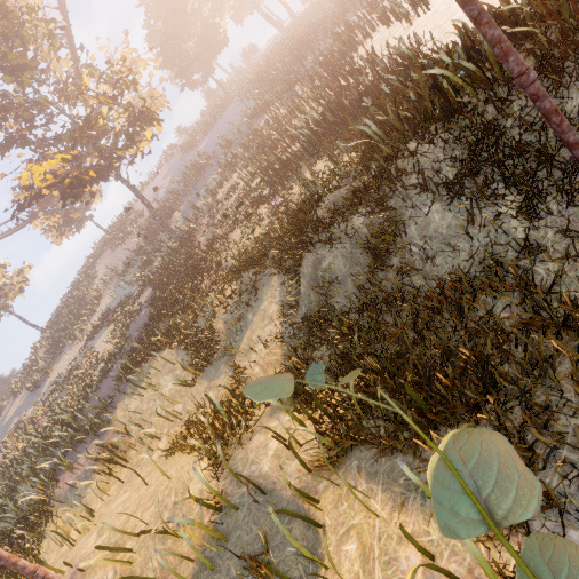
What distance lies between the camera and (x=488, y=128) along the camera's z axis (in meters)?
6.10

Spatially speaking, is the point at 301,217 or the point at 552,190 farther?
the point at 301,217

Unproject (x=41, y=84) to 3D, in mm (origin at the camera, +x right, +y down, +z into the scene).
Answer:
(-14058, -11645, 20232)

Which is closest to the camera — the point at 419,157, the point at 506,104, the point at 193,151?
the point at 506,104

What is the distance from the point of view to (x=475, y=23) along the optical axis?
404 cm

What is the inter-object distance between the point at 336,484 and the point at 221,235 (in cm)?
1568

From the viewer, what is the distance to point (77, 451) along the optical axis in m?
13.7

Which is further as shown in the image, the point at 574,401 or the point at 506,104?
the point at 506,104

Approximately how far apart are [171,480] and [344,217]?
667 centimetres

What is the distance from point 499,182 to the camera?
5663 millimetres

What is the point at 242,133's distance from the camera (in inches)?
1131

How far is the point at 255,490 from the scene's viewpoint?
600cm

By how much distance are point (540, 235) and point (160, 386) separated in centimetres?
1243

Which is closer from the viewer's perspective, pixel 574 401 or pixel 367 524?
pixel 574 401

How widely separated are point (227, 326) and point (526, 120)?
8923mm

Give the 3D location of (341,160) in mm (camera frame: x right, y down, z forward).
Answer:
(1871, -4674, 13297)

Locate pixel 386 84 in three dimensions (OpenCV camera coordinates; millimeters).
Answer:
(3610, -7714, 13780)

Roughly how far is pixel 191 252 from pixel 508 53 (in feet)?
59.9

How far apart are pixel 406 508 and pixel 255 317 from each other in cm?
763

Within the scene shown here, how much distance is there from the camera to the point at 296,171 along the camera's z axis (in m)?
16.2

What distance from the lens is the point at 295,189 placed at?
1539cm

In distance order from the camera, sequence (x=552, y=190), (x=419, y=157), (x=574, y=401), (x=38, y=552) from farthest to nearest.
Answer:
(x=38, y=552) → (x=419, y=157) → (x=552, y=190) → (x=574, y=401)

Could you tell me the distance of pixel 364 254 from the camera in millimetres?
7706
